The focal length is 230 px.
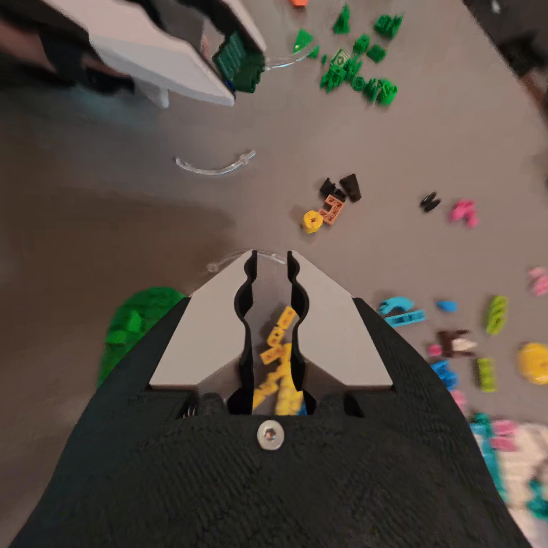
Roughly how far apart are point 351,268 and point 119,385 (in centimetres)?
17.5

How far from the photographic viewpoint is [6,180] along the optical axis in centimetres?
18.3

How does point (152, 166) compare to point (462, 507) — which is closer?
point (462, 507)

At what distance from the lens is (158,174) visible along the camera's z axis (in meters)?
0.198

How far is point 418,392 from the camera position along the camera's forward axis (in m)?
0.062

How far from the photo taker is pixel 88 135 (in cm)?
20.0

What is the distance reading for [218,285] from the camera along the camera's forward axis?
103mm

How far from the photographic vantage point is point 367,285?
0.195 metres

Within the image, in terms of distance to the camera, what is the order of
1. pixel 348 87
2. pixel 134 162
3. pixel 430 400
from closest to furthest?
pixel 430 400 < pixel 134 162 < pixel 348 87

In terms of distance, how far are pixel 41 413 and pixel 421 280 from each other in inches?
11.62

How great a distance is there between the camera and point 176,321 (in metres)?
0.084

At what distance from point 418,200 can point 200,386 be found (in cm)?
24.0

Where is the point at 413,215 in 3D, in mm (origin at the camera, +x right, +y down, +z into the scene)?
(128, -54, 215)

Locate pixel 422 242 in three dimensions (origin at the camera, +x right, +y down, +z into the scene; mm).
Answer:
(133, -28, 209)

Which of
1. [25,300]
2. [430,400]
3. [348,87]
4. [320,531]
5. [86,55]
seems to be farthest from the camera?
[348,87]

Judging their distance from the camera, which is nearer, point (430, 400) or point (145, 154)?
point (430, 400)

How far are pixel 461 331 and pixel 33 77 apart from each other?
1.402 ft

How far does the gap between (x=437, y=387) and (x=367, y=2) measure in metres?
0.409

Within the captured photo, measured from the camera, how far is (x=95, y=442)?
53mm

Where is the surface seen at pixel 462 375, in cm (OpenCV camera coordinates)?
(15.1, 8.1, 18.7)

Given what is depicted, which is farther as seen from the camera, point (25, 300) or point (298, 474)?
point (25, 300)

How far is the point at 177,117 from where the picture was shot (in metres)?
0.213

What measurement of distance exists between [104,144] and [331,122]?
0.679 ft
